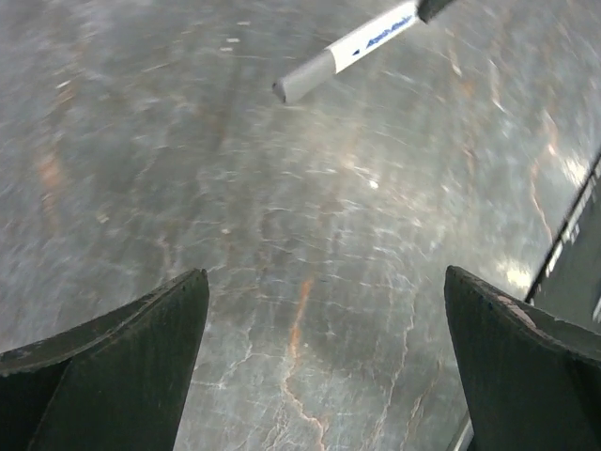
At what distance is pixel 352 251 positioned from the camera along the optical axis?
28.3 centimetres

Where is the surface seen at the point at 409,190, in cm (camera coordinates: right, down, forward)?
(8.0, -2.6, 29.1)

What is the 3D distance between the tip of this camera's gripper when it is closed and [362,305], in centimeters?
14.6

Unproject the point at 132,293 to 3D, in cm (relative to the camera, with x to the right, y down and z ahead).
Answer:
(-10.1, 4.1, 25.4)

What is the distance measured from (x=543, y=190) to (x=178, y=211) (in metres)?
0.28

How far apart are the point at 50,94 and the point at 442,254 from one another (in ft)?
0.90

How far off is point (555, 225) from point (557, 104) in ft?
0.33

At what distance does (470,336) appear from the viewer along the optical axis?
0.12 metres

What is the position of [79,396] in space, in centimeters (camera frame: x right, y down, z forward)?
(-4.0, 3.1, 7.6)

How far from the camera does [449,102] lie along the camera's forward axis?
0.971 feet

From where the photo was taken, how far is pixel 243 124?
0.27 meters

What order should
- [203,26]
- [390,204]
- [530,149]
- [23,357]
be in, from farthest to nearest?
[530,149] > [390,204] > [203,26] > [23,357]

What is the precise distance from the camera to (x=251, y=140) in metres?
0.27

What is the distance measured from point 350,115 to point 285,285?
0.12 meters

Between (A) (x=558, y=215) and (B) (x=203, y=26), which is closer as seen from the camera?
(B) (x=203, y=26)

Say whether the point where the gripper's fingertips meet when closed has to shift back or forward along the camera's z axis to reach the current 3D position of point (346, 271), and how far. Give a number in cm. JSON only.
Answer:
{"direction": "forward", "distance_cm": 13.3}

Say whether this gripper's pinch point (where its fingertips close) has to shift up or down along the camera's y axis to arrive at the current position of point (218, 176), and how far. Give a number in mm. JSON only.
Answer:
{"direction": "up", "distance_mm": 50}

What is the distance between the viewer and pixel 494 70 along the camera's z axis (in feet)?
1.00

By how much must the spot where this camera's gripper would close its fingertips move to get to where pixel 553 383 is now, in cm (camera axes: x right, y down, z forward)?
(3.9, 1.1, -7.6)

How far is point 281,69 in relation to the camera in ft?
0.88

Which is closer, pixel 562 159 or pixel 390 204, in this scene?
pixel 390 204

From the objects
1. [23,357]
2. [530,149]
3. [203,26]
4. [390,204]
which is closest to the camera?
[23,357]

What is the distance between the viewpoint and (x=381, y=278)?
0.29 meters

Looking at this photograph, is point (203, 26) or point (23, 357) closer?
point (23, 357)

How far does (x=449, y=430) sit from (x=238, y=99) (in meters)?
0.29

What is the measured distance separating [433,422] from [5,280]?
0.979ft

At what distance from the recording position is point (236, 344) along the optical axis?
267 mm
